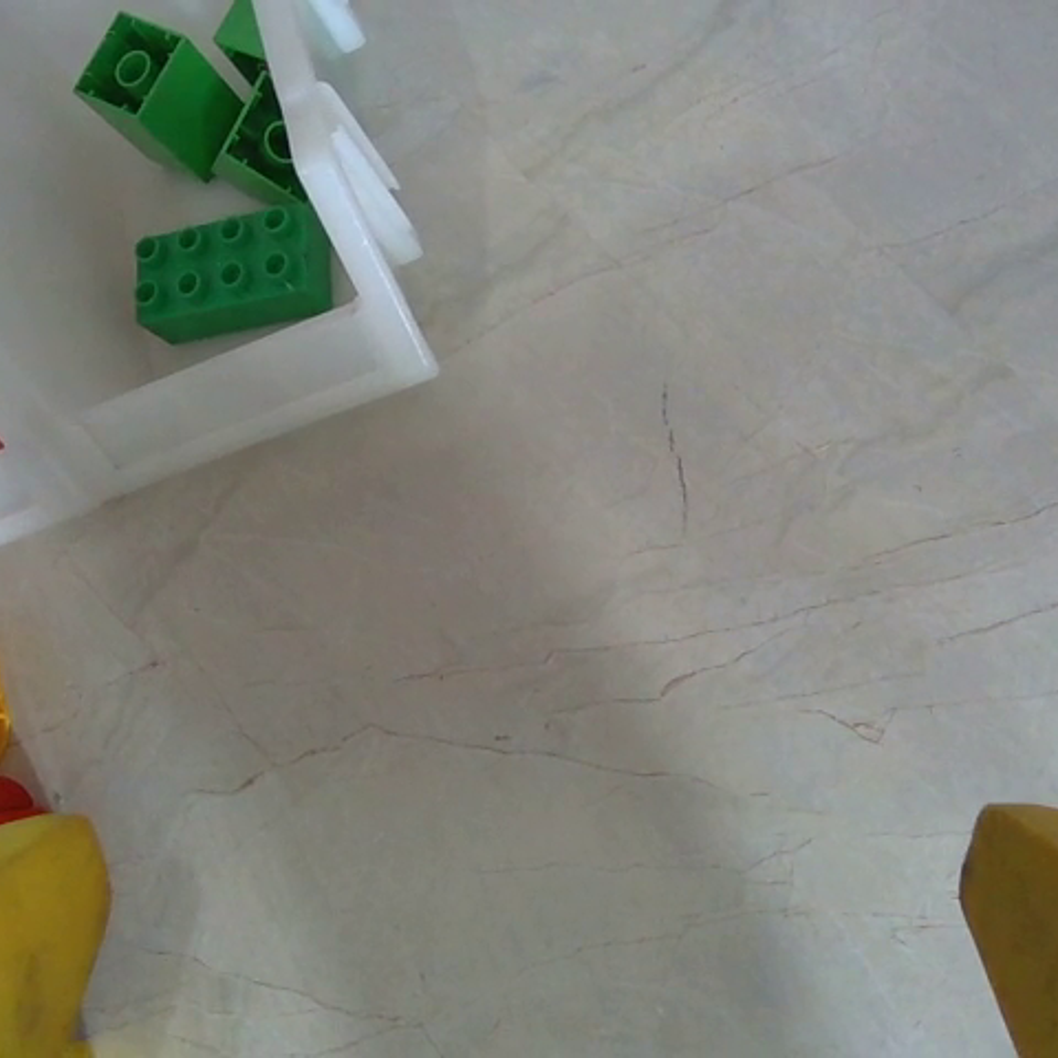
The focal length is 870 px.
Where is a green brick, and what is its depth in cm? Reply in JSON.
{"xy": [256, 270], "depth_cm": 28.1}
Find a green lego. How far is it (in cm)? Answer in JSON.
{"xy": [148, 82], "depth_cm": 28.2}
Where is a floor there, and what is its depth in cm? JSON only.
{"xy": [565, 704], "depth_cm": 25.2}
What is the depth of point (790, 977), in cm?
22.4
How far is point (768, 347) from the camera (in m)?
0.253
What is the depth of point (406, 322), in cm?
24.0
